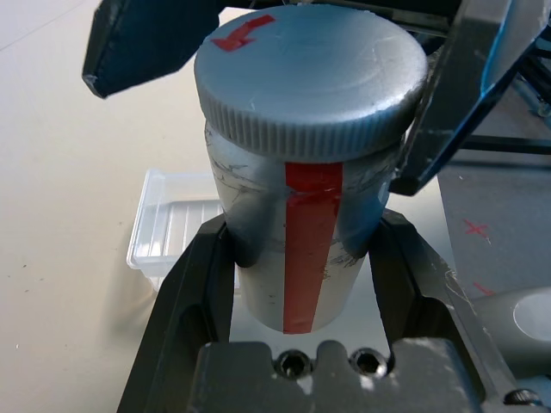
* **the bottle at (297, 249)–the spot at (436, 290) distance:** 3.5 cm
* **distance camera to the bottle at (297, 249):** 9.0 cm
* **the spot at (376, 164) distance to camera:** 7.3 cm
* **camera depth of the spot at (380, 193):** 8.5 cm
